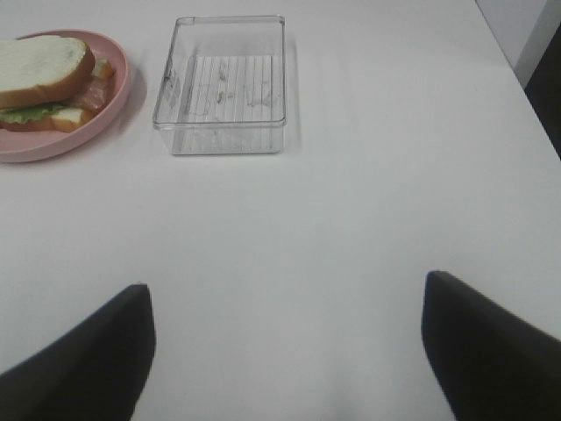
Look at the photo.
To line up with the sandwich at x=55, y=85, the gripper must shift left.
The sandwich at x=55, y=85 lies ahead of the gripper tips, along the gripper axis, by 375 millimetres.
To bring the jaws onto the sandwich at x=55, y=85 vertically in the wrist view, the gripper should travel 20 millimetres up.
